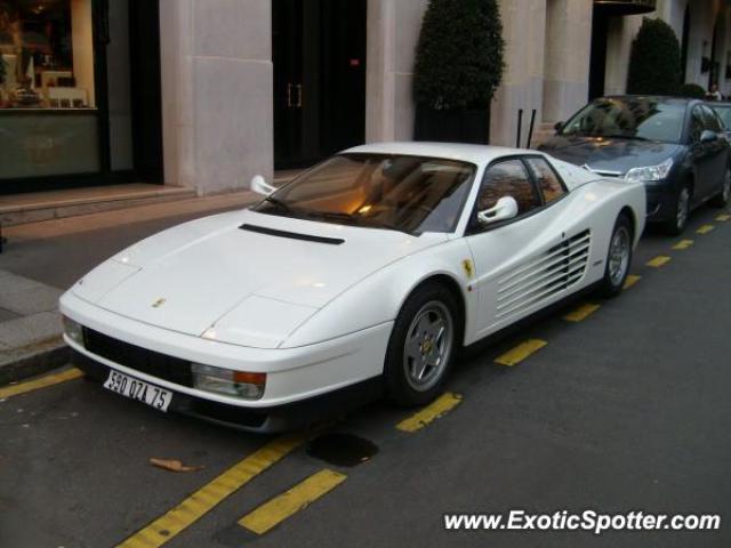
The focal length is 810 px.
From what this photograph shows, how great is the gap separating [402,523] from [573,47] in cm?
1964

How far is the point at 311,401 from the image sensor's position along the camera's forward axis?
3.81 meters

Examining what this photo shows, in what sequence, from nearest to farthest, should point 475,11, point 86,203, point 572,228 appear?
point 572,228
point 86,203
point 475,11

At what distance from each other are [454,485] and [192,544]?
1.20 m

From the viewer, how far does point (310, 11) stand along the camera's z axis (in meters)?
14.3

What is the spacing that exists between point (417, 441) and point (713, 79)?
4174 centimetres

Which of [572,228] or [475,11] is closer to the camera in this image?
[572,228]

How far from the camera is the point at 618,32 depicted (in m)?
24.4

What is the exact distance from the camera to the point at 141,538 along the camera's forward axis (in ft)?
10.8

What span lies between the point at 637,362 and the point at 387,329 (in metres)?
2.18

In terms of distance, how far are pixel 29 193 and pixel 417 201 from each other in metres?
6.72

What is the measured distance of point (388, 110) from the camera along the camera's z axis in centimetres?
1456

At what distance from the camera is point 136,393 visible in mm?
4012

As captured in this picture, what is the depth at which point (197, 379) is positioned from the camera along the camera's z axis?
3.79 m

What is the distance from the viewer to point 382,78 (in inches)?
571

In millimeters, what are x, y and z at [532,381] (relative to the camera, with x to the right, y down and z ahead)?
(1041, 671, 5055)

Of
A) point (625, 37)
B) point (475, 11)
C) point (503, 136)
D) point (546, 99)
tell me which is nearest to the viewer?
point (475, 11)

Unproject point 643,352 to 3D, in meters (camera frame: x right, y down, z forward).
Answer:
(1.93, 0.54, 5.64)

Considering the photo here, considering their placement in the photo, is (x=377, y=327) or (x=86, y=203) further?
(x=86, y=203)

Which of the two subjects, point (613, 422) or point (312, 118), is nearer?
point (613, 422)

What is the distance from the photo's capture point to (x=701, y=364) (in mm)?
5387

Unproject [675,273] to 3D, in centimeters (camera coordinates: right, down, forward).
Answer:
(308, -1, 806)

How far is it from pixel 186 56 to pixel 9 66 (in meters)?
2.13
